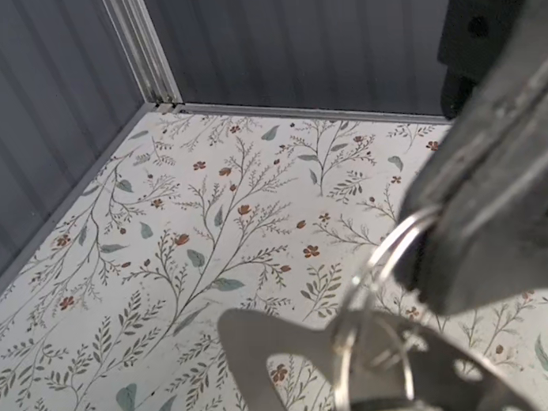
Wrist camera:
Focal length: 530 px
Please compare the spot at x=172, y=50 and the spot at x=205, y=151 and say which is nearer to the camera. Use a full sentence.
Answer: Depth-wise, of the spot at x=172, y=50 and the spot at x=205, y=151, the nearer is the spot at x=205, y=151.
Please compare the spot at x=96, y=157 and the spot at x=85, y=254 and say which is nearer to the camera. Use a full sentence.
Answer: Depth-wise, of the spot at x=96, y=157 and the spot at x=85, y=254, the nearer is the spot at x=85, y=254.
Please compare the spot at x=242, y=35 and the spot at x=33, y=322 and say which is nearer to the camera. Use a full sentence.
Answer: Depth-wise, of the spot at x=242, y=35 and the spot at x=33, y=322, the nearer is the spot at x=33, y=322.
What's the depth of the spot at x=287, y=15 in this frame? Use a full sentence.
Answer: The spot at x=287, y=15 sits 704 millimetres from the camera.
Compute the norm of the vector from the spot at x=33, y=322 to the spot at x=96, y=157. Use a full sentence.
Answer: The distance separating the spot at x=33, y=322 and the spot at x=96, y=157 is roughly 268 millimetres.
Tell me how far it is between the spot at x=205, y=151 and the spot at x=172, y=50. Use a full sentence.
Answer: A straight line from the spot at x=205, y=151 to the spot at x=172, y=50 would be 200 millimetres long.
